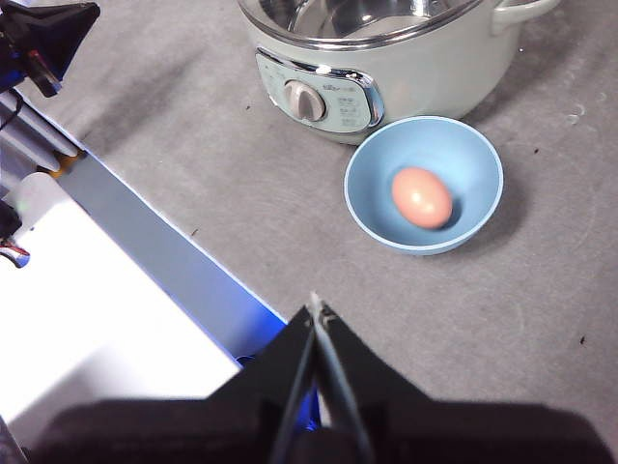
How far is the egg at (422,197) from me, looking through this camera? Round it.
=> 35 cm.
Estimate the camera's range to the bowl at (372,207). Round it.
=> 37 cm.
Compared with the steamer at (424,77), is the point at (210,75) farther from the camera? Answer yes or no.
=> Yes.
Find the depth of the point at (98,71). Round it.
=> 58 cm.
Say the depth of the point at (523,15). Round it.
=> 31 cm.
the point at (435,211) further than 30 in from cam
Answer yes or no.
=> No.
